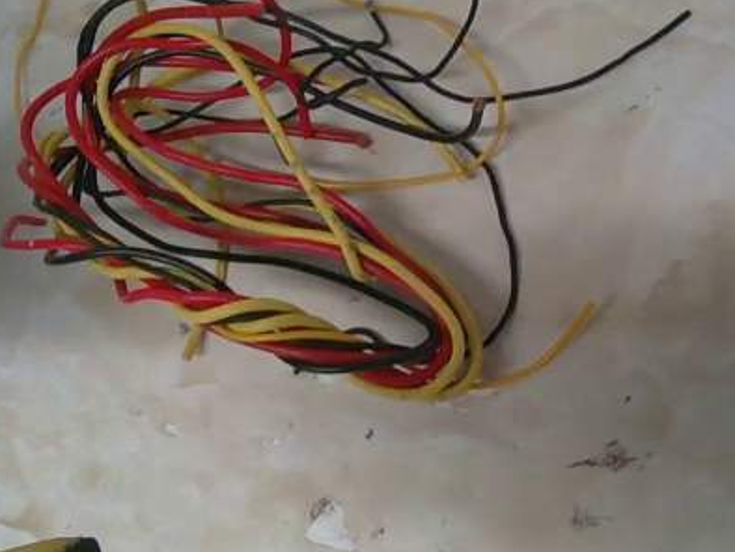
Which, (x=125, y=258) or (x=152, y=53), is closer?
(x=125, y=258)

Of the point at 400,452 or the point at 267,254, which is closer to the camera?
the point at 400,452

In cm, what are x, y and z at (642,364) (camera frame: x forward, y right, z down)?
(17.6, 6.8, 2.2)

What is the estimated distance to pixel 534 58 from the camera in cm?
21.3

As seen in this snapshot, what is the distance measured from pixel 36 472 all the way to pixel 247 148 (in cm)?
12.8

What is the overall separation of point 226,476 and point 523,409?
9.2 cm

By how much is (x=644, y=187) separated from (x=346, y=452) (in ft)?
0.36

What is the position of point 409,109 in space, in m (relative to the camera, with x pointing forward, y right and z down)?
(0.225, 0.013, -0.051)

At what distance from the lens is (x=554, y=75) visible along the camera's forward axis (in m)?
0.21

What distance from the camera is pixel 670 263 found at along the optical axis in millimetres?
179

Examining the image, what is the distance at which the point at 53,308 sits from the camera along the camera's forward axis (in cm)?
27.2

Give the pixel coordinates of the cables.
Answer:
(388,331)

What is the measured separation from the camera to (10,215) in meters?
0.30

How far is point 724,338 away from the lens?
0.552 ft

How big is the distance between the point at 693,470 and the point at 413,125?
12.3cm

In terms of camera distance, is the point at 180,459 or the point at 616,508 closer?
the point at 616,508

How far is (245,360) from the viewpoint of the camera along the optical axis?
0.751ft

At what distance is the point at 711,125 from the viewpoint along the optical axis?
184mm
